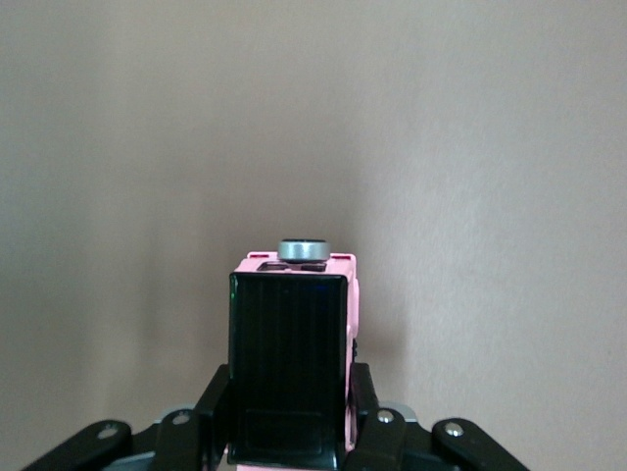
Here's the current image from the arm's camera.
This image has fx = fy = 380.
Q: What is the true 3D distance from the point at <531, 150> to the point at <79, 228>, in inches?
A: Just about 8.6 inches.
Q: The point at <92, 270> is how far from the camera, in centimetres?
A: It's about 18.9 centimetres away.
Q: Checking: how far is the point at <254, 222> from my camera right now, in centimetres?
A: It's about 18.1 centimetres away.
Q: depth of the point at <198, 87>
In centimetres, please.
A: Depth: 18.4 centimetres.
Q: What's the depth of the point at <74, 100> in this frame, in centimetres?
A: 19.0 centimetres, roughly.
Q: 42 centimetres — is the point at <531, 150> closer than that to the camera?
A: yes
